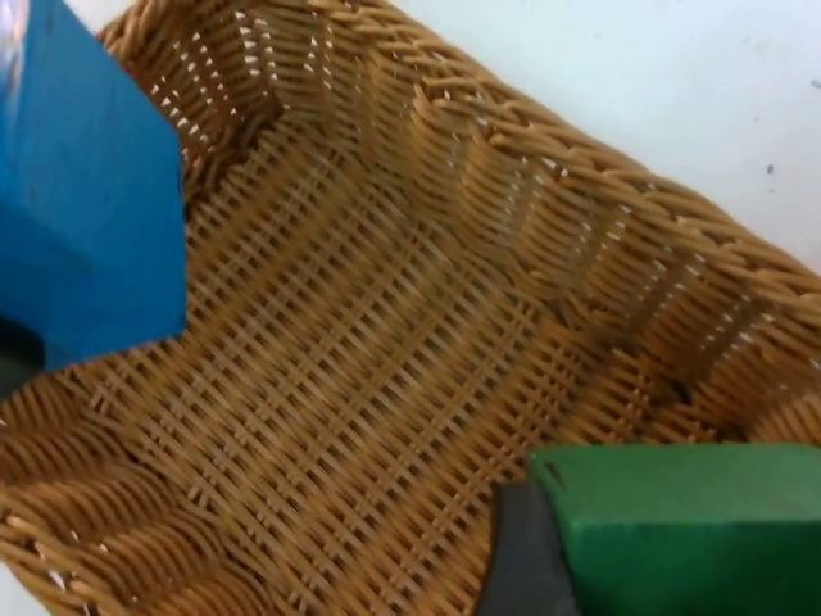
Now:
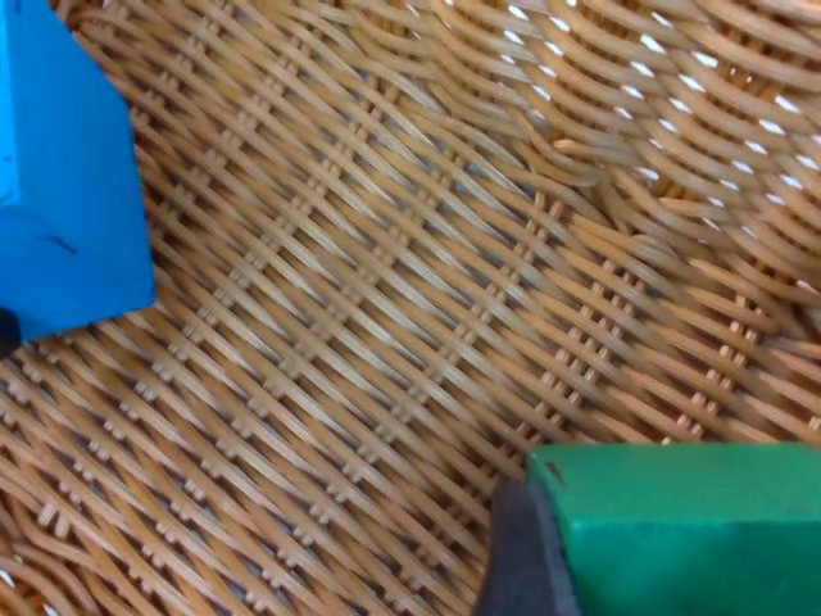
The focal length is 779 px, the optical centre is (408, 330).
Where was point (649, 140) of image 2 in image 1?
[586, 277]
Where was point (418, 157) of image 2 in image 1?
[444, 273]
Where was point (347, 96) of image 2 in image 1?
[399, 232]
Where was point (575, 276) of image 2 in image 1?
[540, 355]
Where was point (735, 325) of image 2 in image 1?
[637, 391]
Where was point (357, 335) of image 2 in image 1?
[400, 385]
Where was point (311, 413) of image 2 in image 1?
[369, 434]
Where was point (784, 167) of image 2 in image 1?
[659, 300]
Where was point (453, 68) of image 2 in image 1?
[468, 222]
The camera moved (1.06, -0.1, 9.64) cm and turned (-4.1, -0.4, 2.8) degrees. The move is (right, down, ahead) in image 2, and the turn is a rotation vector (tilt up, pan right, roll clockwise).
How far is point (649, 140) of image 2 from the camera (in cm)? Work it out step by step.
Same point in image 1: (586, 277)
Lens distortion: small
Without the rotation = (586, 277) rotated by (4.1, 0.4, -2.8) degrees = (589, 212)
Shift in y = 212 - 140 = 72 px
Pixels from centre = 212 - 330 = -118 px
Depth = (focal length * move down - pixels from centre * move ahead) / shift = (779 * (-0.1) - (-118) * 9.64) / 72 = (-77.9 - (-1137.52)) / 72 = 1059.62 / 72 = 14.7 cm
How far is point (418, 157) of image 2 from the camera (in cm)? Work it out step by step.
Same point in image 1: (444, 273)
Lens distortion: small
Without the rotation = (444, 273) rotated by (4.1, 0.4, -2.8) degrees = (446, 215)
Shift in y = 215 - 157 = 58 px
Pixels from centre = 215 - 330 = -115 px
Depth = (focal length * move down - pixels from centre * move ahead) / shift = (779 * (-0.1) - (-115) * 9.64) / 58 = (-77.9 - (-1108.6)) / 58 = 1030.7 / 58 = 17.8 cm
